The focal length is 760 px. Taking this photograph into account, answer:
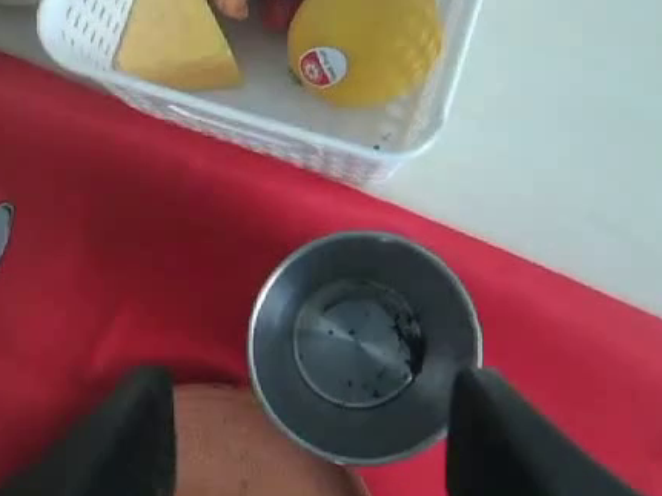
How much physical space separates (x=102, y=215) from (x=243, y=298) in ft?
0.24

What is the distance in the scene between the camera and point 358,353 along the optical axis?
0.33m

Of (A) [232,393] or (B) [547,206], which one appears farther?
(B) [547,206]

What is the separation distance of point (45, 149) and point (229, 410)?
14.3 cm

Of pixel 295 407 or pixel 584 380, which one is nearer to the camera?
pixel 295 407

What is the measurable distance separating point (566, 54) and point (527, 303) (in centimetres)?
12.2

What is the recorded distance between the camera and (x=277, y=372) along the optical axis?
11.08 inches

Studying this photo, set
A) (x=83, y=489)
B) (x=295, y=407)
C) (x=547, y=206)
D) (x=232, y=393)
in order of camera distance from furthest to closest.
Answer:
(x=547, y=206), (x=232, y=393), (x=295, y=407), (x=83, y=489)

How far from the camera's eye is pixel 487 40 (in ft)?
1.17

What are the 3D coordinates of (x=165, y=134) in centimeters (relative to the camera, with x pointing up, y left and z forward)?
(5.0, 7.3, 33.0)

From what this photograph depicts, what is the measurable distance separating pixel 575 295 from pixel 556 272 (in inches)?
0.47

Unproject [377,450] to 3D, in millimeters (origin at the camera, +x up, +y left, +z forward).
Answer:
(-68, -15, 258)

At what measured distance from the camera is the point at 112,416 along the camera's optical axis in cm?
9.8

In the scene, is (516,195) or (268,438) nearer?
(268,438)

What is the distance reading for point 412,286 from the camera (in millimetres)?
311

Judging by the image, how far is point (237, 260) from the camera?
330 millimetres

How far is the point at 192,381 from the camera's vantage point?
1.069 ft

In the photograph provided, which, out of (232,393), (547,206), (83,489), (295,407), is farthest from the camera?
(547,206)

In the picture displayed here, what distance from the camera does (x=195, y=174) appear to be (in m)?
0.33

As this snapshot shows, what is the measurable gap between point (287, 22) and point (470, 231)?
0.12 meters

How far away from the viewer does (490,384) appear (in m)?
0.11

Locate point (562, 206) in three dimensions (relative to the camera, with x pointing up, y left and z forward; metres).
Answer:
(0.019, -0.105, 0.346)

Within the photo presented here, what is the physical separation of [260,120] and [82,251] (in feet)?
0.41
